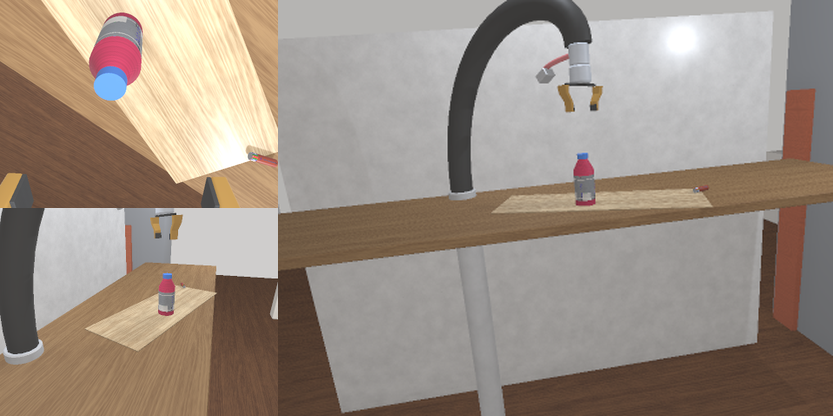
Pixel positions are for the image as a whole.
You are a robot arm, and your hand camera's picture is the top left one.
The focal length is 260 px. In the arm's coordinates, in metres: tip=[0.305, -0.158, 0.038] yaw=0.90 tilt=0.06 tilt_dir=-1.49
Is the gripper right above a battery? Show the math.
Battery: at (262, 159)
Going straight down, the gripper lands at: (130, 71)
Offset right in the picture ≈ 0.225 m
Offset up in the picture ≈ -0.222 m
Picture right, in the arm's axes = (cos(yaw), sin(yaw)) = (cos(0.90), sin(0.90)) = (0.622, 0.783)
Picture up, in the arm's axes = (-sin(yaw), cos(yaw)) = (-0.783, 0.622)
Move = offset right · picture right + offset up · picture up = 0.225 · (0.622, 0.783) + (-0.222) · (-0.783, 0.622) = (0.314, 0.038) m
Goal = tip + move = (0.305, -0.158) + (0.314, 0.038) = (0.619, -0.120) m
Length of the move = √(0.314² + 0.038²) = 0.316 m
Lined up (within 0.02 m)? 0.316 ≥ 0.02, so no
